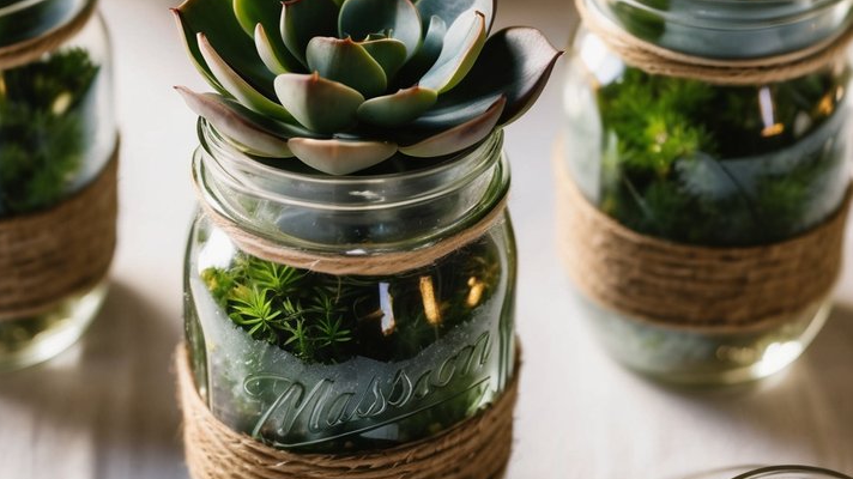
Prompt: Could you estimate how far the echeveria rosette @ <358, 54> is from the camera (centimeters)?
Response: roughly 72.5 cm

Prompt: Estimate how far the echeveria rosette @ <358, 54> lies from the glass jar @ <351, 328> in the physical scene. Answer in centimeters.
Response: roughly 8.3 cm

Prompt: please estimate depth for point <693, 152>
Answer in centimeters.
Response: roughly 82.0 cm

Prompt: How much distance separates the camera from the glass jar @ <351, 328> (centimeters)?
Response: roughly 74.6 cm

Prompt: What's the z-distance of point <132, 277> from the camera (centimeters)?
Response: roughly 89.0 cm

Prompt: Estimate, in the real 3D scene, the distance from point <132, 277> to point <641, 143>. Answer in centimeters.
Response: roughly 18.8 cm

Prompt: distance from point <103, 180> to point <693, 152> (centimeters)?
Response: roughly 19.3 cm

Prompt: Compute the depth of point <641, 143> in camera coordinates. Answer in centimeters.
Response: roughly 82.7 cm

